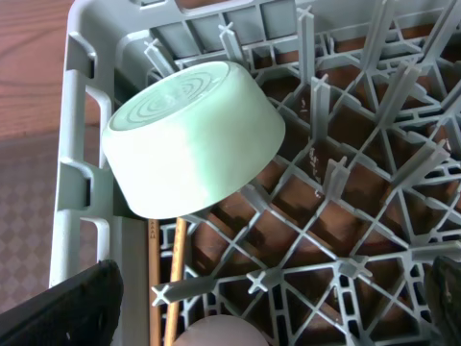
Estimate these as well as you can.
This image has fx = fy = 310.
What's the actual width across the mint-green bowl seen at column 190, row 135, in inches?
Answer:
Maybe 4.0in.
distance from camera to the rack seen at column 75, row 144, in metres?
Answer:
Roughly 0.193m.
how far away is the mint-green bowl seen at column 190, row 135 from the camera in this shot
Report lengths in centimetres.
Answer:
Approximately 16.2cm.
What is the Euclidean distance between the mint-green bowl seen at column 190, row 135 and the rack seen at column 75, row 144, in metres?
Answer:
About 0.086m, straight-line.
